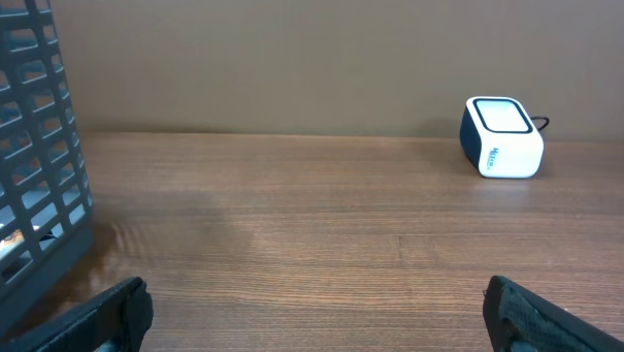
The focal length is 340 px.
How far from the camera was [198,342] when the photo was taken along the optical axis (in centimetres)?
26.9

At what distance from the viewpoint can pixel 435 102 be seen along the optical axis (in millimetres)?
598

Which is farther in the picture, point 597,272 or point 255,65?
point 255,65

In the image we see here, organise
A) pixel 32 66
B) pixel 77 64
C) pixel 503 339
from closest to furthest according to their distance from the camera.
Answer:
pixel 503 339, pixel 32 66, pixel 77 64

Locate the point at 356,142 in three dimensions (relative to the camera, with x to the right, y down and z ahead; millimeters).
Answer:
(78, -58, 590)

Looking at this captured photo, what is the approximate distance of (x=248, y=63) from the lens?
0.58m

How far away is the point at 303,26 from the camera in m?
0.55

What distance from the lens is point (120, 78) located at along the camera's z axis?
0.61 m

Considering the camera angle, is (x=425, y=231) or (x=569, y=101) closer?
(x=425, y=231)

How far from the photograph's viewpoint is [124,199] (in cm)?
44.4

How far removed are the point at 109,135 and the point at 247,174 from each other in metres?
0.32

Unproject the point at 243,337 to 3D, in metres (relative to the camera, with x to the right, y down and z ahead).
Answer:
(-0.055, 0.131, 0.272)

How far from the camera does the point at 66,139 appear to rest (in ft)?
1.00

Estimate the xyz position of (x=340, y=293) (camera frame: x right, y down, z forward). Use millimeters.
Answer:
(27, 109, 309)

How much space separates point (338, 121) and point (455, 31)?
0.24 m

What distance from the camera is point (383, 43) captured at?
552 millimetres

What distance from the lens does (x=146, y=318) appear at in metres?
0.10

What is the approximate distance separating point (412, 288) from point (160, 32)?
0.55 metres

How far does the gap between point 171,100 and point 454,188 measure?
510 millimetres

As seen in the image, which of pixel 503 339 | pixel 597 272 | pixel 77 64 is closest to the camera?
pixel 503 339

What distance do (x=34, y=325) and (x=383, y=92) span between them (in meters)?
0.55

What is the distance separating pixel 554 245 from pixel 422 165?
20.6 centimetres
